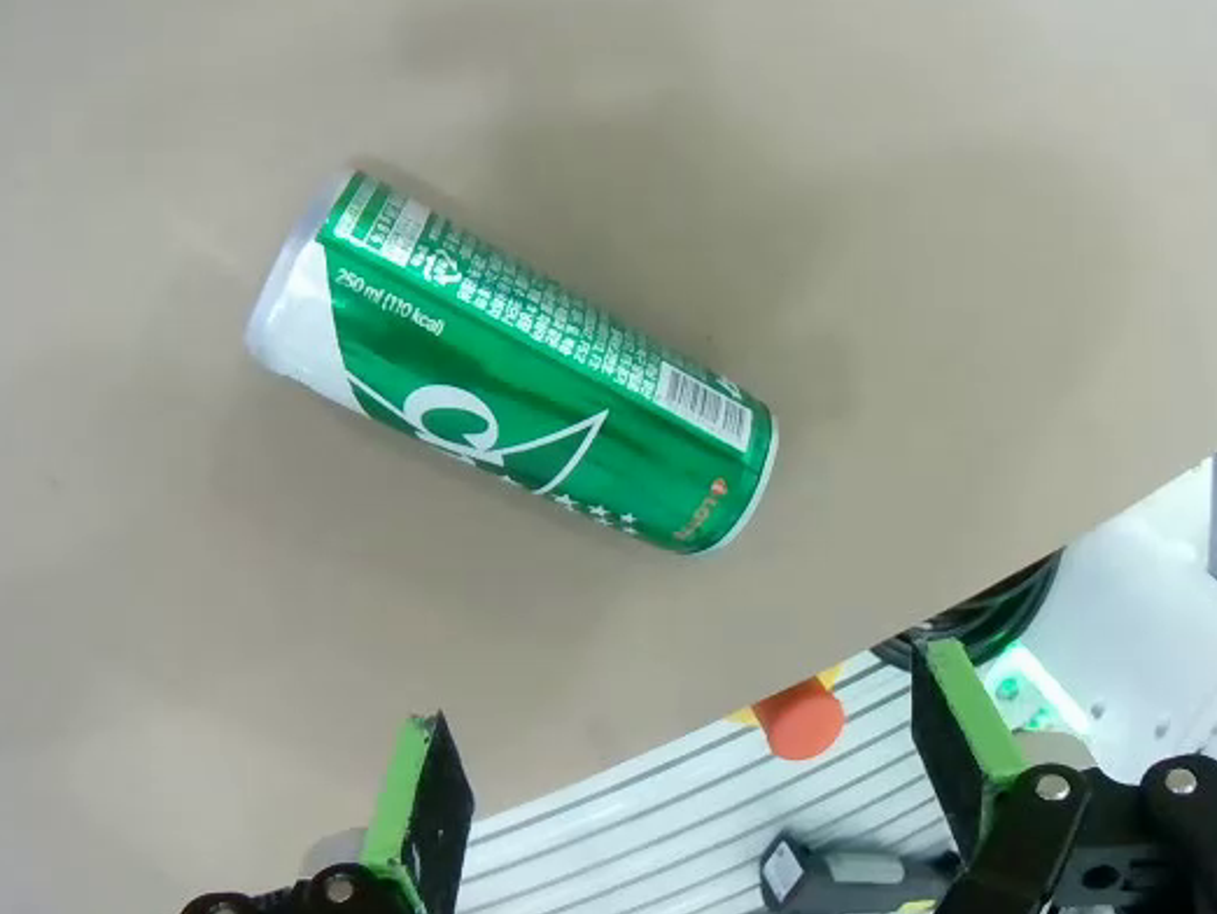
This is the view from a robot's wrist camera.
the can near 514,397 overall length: 12cm
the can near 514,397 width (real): 4cm
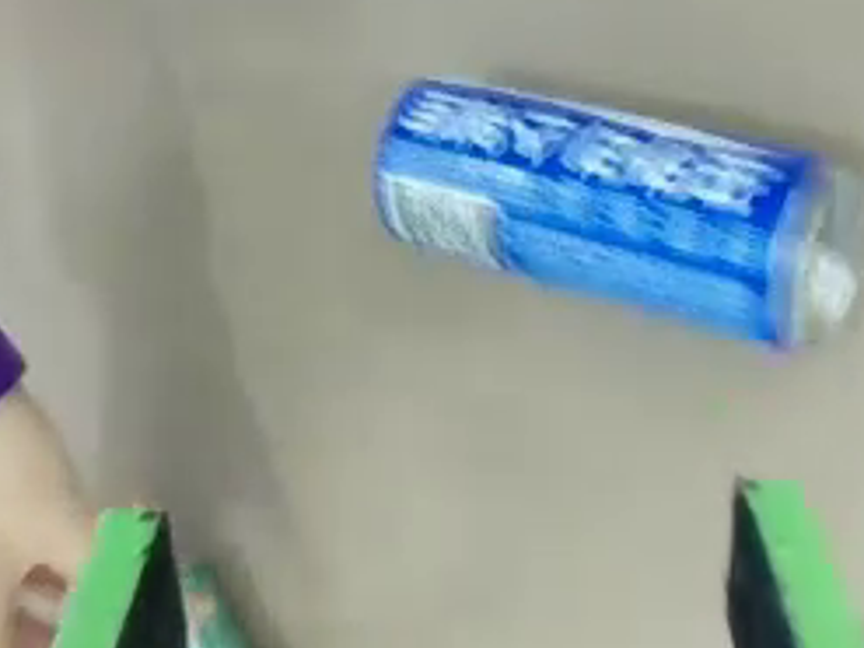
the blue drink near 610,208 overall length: 14cm
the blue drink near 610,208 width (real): 5cm
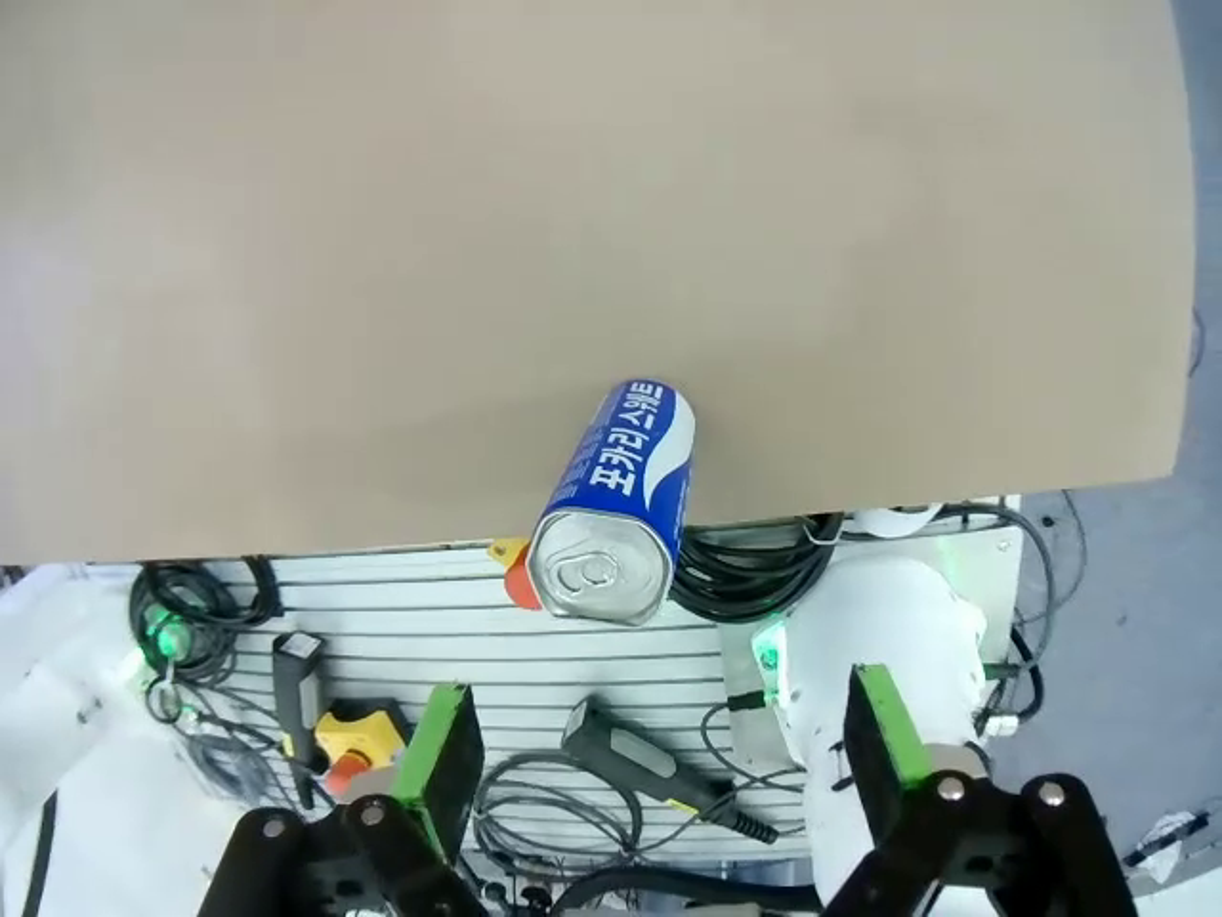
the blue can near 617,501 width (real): 5cm
